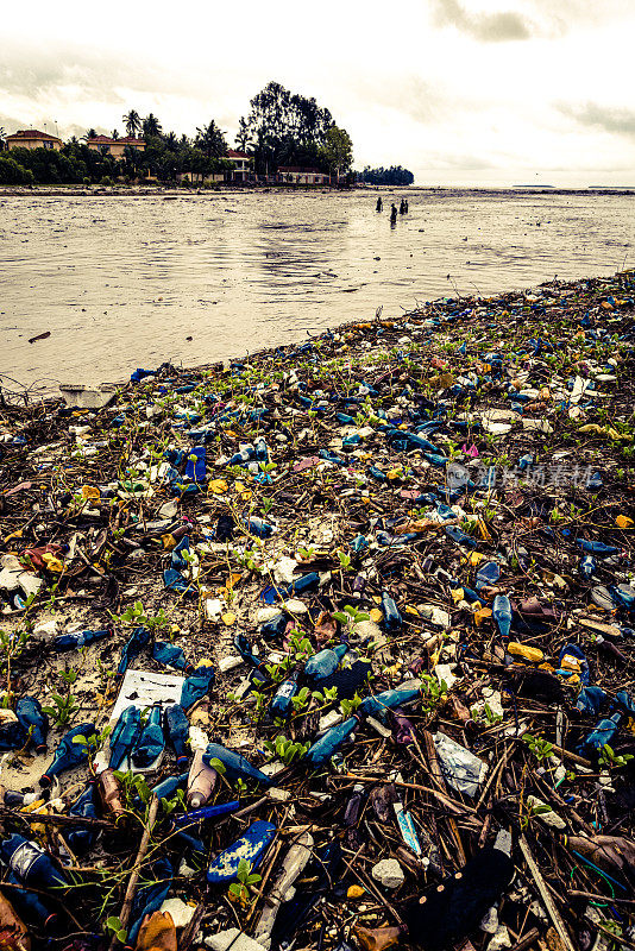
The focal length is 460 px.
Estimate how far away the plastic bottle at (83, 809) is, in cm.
170.1
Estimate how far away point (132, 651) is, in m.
2.553
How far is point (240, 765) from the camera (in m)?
1.906
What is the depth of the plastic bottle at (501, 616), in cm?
260.9
